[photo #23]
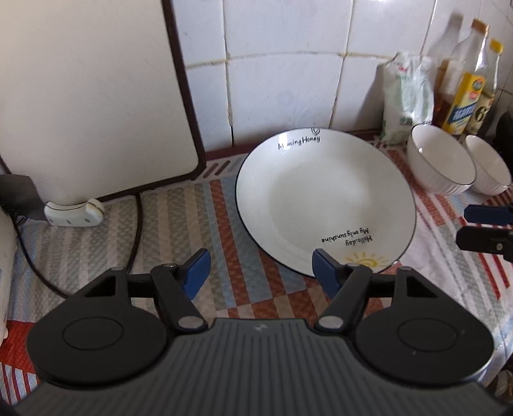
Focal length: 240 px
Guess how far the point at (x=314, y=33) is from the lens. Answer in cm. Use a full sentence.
The picture puts the point at (x=314, y=33) at a depth of 22.2 cm.
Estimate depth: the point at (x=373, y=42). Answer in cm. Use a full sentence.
The range from the camera to the point at (x=373, y=42) is 23.8 cm.
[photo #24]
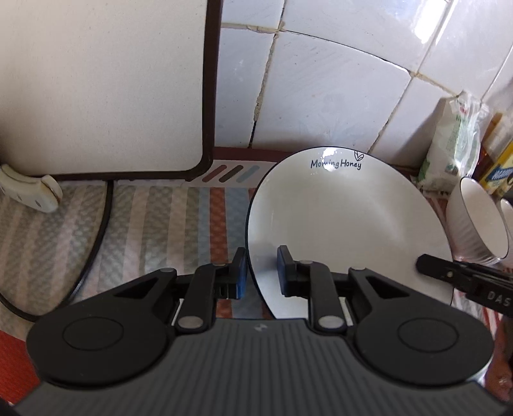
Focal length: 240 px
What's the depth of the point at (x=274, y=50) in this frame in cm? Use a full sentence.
The distance between the camera and the point at (x=274, y=50) comes out to 16.5 cm.
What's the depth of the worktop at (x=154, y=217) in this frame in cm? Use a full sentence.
In this image, the depth of the worktop at (x=154, y=217) is roughly 17.9 cm.
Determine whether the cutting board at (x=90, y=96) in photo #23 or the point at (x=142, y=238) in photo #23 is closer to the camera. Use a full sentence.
Checking the cutting board at (x=90, y=96) in photo #23 against the point at (x=142, y=238) in photo #23, the one with less depth is the cutting board at (x=90, y=96) in photo #23.
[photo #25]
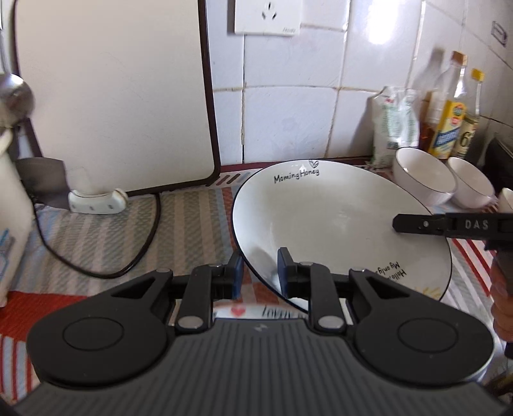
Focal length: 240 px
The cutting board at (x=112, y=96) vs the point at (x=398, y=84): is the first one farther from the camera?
No
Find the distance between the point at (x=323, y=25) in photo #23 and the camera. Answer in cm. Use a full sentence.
The camera sees the point at (x=323, y=25) in photo #23 at a depth of 21.3 cm.
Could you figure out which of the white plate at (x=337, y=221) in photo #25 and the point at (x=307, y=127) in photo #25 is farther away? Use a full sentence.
Between the white plate at (x=337, y=221) in photo #25 and the point at (x=307, y=127) in photo #25, the greater distance from the camera belongs to the point at (x=307, y=127) in photo #25.
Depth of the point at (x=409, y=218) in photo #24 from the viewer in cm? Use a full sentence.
The point at (x=409, y=218) in photo #24 sits 20.9 cm from the camera.
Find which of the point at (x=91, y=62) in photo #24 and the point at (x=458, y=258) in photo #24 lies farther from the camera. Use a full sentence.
Of the point at (x=91, y=62) in photo #24 and the point at (x=458, y=258) in photo #24, the one with the larger depth is the point at (x=458, y=258) in photo #24.
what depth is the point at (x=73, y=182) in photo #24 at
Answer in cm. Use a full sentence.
The range from the camera to the point at (x=73, y=182) in photo #24 is 17.7 cm.
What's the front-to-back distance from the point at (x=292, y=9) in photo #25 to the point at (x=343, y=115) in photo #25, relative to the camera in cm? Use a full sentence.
The depth of the point at (x=343, y=115) in photo #25 exceeds that of the point at (x=292, y=9) in photo #25 by 13.5 cm.
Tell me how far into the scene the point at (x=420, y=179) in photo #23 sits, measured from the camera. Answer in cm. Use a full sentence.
The depth of the point at (x=420, y=179) in photo #23 is 26.3 cm.
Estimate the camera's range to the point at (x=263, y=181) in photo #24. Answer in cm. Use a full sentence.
The camera is separated from the point at (x=263, y=181) in photo #24 by 17.9 cm.
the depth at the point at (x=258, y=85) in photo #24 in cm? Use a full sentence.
Relative to the camera, the point at (x=258, y=85) in photo #24 sits at a depth of 19.2 cm.
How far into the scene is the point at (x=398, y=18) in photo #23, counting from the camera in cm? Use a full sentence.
By my estimate, the point at (x=398, y=18) in photo #23 is 20.7 cm from the camera.
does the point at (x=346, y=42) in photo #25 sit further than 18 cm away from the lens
Yes
